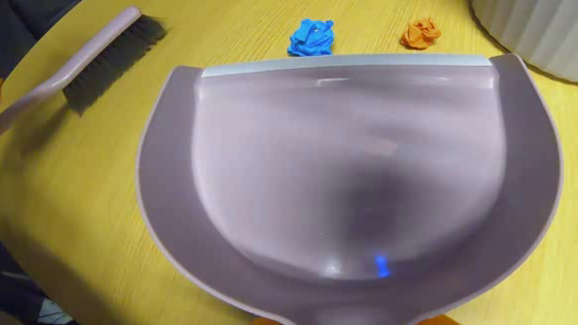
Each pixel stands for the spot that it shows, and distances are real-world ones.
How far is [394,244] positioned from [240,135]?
0.11 meters

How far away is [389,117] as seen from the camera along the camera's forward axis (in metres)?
0.17

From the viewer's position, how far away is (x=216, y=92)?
7.62 inches

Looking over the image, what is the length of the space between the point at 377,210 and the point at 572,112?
212 mm

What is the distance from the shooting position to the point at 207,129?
19.1 cm

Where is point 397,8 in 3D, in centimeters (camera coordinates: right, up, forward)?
(10.6, 18.5, 28.3)

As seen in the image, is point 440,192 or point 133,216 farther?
point 133,216

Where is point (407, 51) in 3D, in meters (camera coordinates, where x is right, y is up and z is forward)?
(0.102, 0.114, 0.253)

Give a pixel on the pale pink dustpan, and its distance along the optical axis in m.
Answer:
[350, 163], 0.170 m

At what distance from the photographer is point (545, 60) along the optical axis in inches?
7.63

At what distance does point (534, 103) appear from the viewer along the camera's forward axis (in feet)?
0.41

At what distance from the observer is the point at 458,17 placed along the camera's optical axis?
0.864 ft

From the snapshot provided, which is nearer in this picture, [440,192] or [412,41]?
[440,192]

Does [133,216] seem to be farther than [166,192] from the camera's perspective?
Yes

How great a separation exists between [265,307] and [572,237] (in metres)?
0.21

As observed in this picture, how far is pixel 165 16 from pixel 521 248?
0.45 metres

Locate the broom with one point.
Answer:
(71, 79)

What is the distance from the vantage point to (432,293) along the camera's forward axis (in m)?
0.12

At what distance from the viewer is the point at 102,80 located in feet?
1.06
